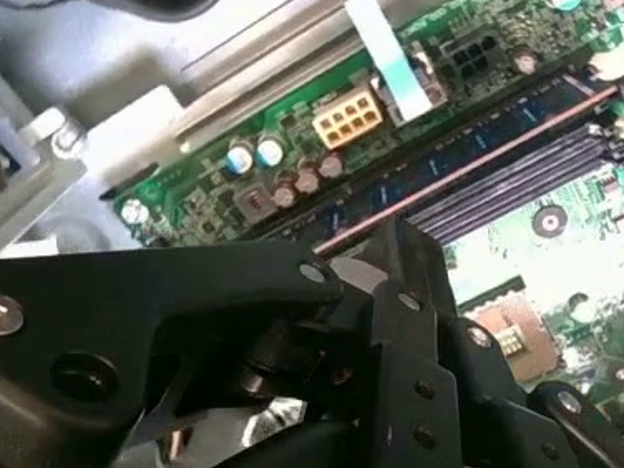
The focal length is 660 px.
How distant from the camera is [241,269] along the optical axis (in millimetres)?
106

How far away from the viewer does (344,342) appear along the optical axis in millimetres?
111

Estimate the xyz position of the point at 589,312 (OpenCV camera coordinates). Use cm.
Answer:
(10.2, 2.9, 23.0)

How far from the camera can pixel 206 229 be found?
225 mm

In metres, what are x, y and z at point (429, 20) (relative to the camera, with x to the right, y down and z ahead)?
(0.034, -0.062, 0.191)

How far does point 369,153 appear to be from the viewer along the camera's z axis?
207 mm

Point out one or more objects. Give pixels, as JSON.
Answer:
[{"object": "ram", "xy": [482, 163]}]

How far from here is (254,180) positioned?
0.702 ft

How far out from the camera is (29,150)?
22.0 centimetres

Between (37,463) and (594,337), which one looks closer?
(37,463)

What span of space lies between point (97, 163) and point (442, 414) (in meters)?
0.17

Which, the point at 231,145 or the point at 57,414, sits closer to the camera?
the point at 57,414

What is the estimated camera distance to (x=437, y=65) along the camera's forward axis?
196 millimetres

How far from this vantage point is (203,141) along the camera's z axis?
219 millimetres

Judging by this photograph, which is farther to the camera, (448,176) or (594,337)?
(594,337)

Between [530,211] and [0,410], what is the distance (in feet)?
0.60

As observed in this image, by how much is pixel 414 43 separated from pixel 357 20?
0.075 feet
